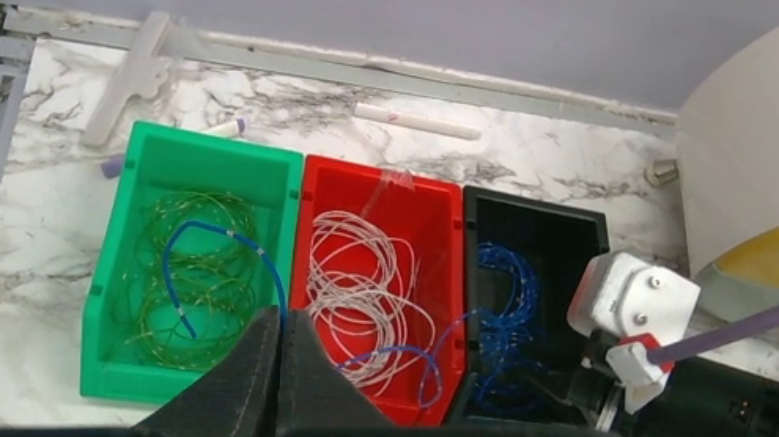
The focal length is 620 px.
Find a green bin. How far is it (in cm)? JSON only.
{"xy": [199, 146], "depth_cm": 42.6}
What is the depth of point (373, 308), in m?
0.479
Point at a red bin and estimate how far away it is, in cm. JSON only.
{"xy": [386, 183], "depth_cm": 44.9}
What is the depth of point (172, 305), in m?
0.455
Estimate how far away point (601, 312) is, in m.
0.287
